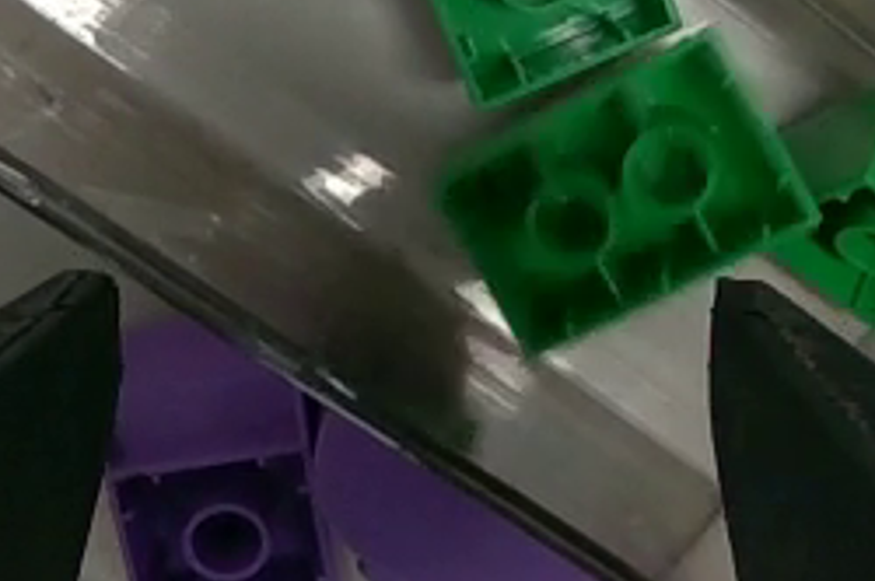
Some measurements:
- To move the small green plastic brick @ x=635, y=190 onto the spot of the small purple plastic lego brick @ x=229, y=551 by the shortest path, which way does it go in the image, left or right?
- Left.
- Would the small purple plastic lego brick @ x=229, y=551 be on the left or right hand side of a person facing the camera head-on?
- Right.
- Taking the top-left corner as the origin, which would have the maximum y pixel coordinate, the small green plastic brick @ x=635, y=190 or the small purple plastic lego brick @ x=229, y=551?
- The small purple plastic lego brick.
